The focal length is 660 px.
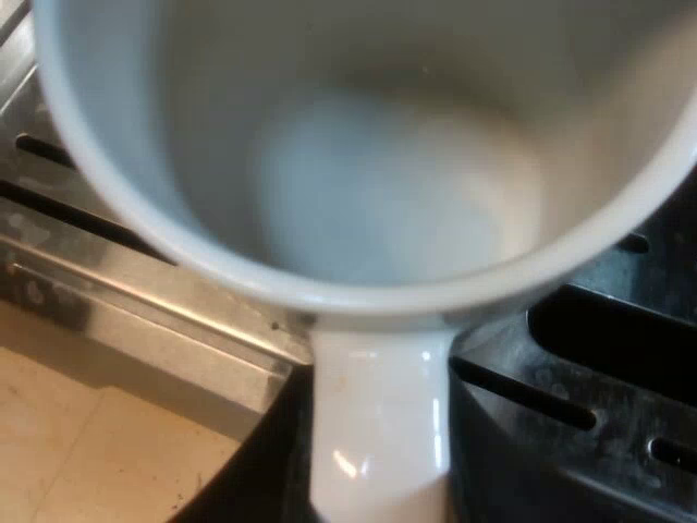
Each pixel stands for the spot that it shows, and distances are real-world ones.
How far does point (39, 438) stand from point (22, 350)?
30mm

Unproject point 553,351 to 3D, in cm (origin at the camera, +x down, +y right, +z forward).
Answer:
(2.0, 5.0, 16.9)

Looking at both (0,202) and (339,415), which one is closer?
(339,415)

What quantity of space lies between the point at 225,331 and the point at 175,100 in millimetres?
72

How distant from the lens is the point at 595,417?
0.158 m

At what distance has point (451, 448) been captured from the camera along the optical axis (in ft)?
0.279

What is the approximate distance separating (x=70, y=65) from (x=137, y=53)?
2.3 cm

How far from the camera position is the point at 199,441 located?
217 millimetres

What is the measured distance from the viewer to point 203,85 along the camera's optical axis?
5.09 inches

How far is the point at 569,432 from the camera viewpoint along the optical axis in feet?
0.514

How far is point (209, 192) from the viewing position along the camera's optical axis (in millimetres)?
128

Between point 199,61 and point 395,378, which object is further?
point 199,61

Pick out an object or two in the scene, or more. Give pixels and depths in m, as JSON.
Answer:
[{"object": "black grate", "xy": [610, 414], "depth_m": 0.158}, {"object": "tabletop", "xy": [65, 436], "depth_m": 0.222}, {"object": "slotted metal drip tray", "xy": [131, 283], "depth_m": 0.185}]

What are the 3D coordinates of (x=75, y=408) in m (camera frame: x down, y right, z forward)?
(0.045, -0.095, 0.225)

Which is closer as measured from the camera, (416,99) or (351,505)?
(351,505)

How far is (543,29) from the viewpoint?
0.134m

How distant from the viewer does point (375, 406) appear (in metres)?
0.088
